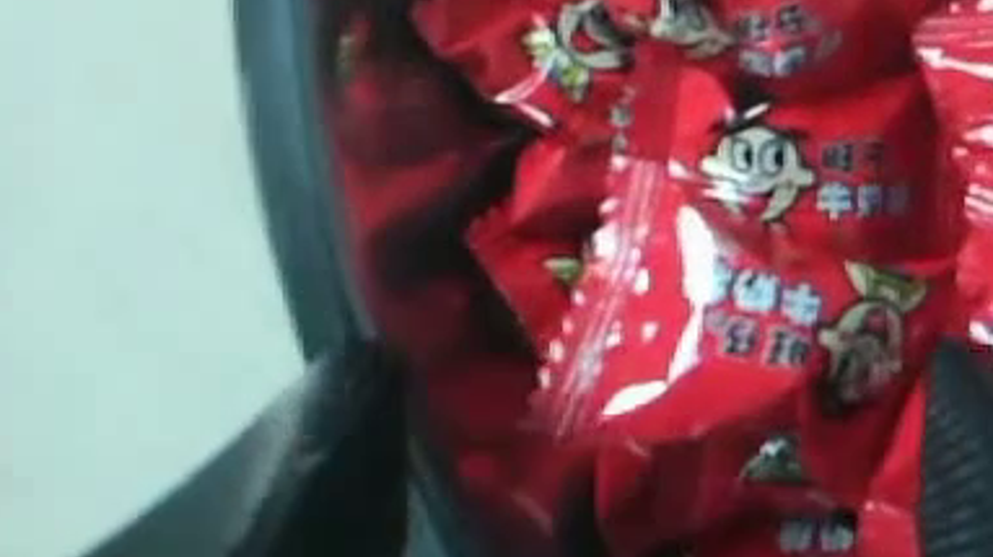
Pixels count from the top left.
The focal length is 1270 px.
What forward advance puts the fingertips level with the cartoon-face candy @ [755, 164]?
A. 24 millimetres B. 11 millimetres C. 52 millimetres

A

